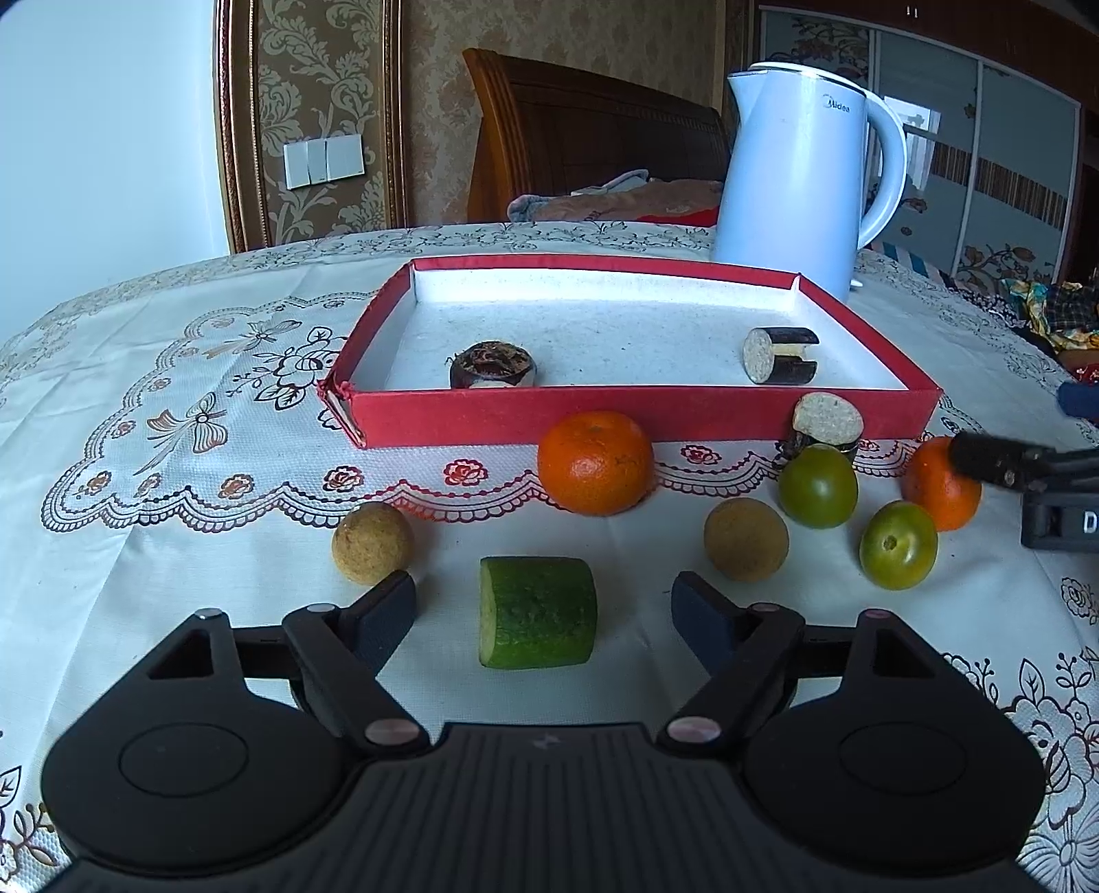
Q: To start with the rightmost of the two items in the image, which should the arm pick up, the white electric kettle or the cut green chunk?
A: the white electric kettle
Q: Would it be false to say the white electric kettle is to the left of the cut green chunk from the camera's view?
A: yes
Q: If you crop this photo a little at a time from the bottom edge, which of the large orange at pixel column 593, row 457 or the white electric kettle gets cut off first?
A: the large orange
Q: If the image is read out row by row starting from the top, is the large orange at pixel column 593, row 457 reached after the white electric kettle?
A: yes
